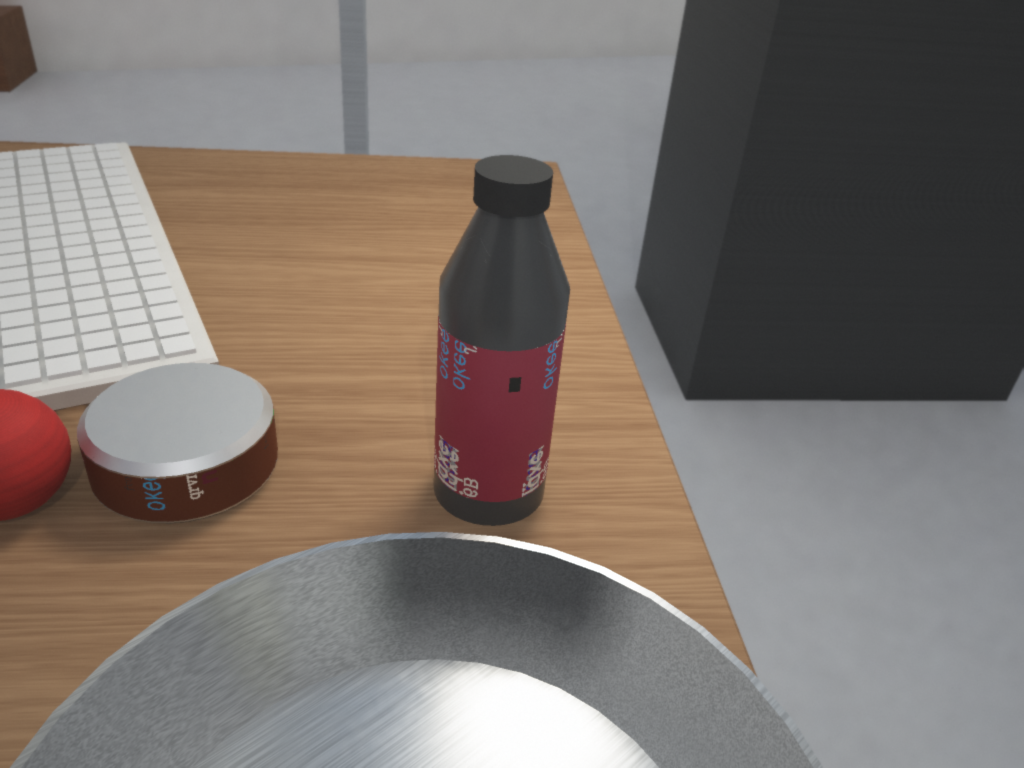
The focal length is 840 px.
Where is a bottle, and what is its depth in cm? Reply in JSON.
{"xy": [499, 348], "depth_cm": 33.5}
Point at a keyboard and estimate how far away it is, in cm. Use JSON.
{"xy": [86, 277], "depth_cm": 51.6}
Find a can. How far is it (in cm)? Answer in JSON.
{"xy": [178, 442], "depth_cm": 36.9}
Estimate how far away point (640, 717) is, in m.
0.30
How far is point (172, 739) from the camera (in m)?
0.28
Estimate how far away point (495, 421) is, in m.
0.36
